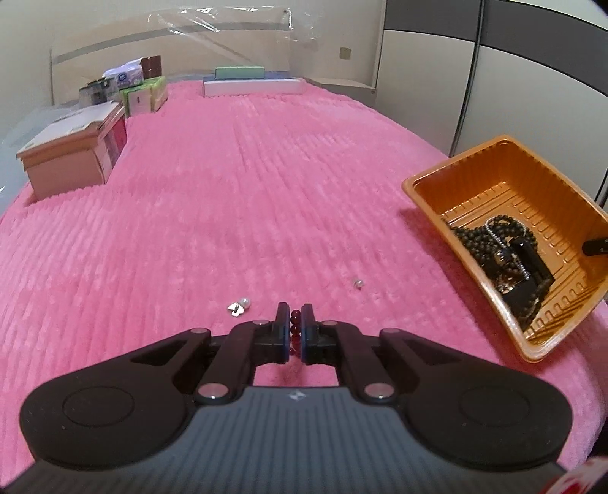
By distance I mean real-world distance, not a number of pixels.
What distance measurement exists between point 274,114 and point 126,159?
1.252 ft

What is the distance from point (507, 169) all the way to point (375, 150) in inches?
10.29

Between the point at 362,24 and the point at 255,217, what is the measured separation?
2010 millimetres

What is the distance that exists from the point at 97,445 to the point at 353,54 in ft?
7.267

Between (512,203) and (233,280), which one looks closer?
(233,280)

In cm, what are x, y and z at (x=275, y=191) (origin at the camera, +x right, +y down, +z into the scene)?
(-3.0, -6.5, 36.8)

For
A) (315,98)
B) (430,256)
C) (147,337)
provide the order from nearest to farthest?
(147,337)
(430,256)
(315,98)

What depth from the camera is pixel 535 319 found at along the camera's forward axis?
8.32 inches

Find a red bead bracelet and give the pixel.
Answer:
(295, 323)

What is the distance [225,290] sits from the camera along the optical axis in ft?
0.775

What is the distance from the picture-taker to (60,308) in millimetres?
192

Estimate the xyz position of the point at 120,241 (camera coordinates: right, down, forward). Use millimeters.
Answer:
(-197, 1, 271)

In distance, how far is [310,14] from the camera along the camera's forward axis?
4.605 ft

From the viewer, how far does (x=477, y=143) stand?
3.877 feet

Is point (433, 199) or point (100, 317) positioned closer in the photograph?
point (100, 317)

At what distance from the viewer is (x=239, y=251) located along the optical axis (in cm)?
27.6

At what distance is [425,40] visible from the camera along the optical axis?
1251 millimetres

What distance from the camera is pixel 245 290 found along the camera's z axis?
9.36 inches
